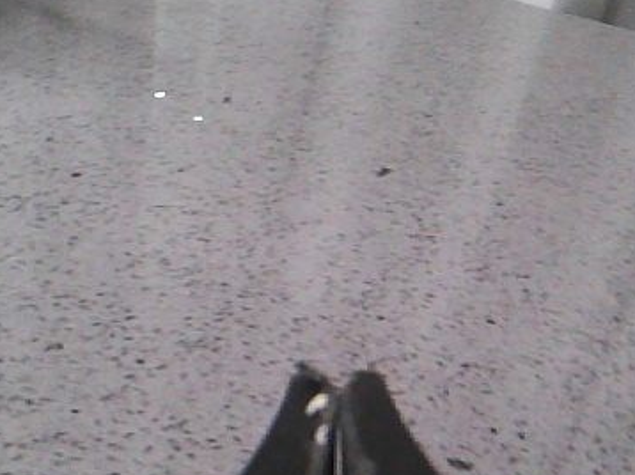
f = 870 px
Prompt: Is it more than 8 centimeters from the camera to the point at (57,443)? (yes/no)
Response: Yes.

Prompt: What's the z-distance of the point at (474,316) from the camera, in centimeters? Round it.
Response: 27 centimeters.

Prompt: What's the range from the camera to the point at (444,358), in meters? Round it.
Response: 0.25 meters.

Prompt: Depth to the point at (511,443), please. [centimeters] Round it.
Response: 23 centimeters.

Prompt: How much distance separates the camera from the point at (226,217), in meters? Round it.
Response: 0.29 meters.

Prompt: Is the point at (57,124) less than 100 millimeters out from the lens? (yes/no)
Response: No.

